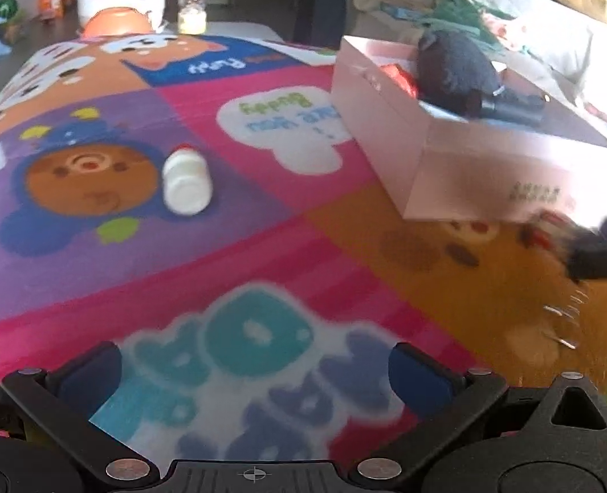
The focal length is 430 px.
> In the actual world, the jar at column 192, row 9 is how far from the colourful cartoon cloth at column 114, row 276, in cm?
111.0 cm
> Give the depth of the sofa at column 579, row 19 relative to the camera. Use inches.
47.5 in
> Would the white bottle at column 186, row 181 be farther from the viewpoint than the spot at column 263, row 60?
No
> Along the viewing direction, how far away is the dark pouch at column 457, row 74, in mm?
313 mm
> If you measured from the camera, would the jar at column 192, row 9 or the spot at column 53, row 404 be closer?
The spot at column 53, row 404
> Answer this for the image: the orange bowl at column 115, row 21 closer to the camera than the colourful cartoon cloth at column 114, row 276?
No
